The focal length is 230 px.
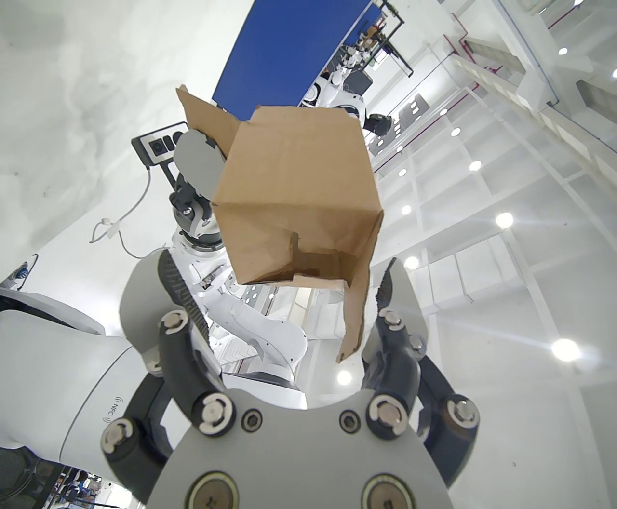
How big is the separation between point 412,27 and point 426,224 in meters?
5.281

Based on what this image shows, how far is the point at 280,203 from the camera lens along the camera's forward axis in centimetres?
10.2

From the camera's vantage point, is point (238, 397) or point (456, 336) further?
point (456, 336)

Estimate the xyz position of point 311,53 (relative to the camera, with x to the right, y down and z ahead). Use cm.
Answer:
(3.4, -65.1, 69.3)

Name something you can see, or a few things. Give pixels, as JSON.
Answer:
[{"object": "carton", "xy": [294, 192]}]

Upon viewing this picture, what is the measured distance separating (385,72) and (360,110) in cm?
579.8

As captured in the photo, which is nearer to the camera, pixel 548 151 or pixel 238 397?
pixel 238 397

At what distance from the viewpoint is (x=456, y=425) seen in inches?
2.55

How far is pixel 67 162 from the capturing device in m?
0.238

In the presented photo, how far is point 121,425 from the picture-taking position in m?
0.065

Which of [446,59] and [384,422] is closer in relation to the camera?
[384,422]

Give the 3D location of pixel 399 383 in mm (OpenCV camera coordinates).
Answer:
(30, 38, 69)

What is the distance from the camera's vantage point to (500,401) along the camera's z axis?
3957 mm

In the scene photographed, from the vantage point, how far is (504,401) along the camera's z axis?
3913 millimetres

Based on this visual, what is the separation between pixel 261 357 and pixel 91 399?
344mm

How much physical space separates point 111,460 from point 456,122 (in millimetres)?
8966

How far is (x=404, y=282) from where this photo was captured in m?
0.110

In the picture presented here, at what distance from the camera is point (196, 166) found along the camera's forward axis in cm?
19.8
